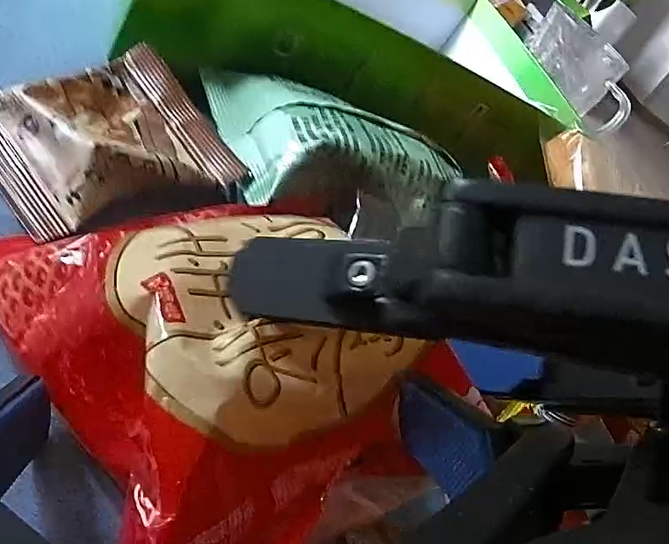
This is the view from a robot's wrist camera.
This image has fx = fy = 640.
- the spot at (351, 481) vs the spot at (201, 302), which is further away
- The spot at (351, 481)
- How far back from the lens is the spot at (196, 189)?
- 21.6cm
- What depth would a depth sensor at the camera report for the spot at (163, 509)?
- 11.9cm
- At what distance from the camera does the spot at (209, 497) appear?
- 12.4cm
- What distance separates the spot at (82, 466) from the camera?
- 14.4cm
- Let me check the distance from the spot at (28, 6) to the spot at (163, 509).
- 24.1cm
